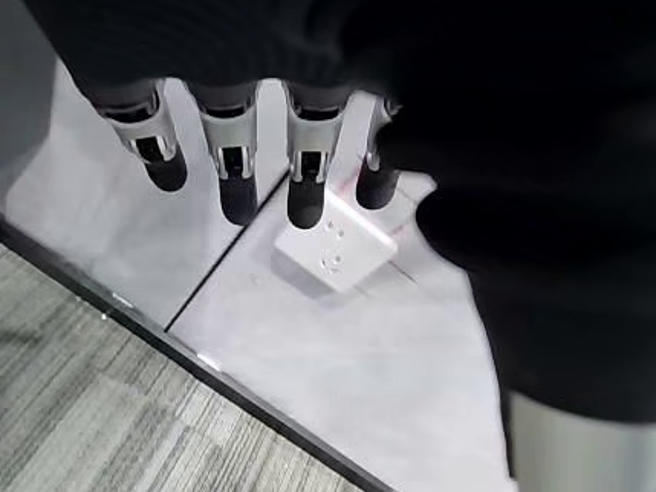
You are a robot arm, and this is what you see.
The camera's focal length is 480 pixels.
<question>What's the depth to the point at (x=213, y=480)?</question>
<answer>The picture puts the point at (x=213, y=480) at a depth of 65.8 cm.</answer>
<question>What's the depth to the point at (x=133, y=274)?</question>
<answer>The picture puts the point at (x=133, y=274) at a depth of 64.4 cm.</answer>
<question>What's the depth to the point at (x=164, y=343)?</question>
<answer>The picture puts the point at (x=164, y=343) at a depth of 71.5 cm.</answer>
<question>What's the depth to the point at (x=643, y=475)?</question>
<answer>The picture puts the point at (x=643, y=475) at a depth of 6.5 cm.</answer>
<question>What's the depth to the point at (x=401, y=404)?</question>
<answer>The picture puts the point at (x=401, y=404) at a depth of 59.0 cm.</answer>
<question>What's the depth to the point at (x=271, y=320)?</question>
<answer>The picture puts the point at (x=271, y=320) at a depth of 58.9 cm.</answer>
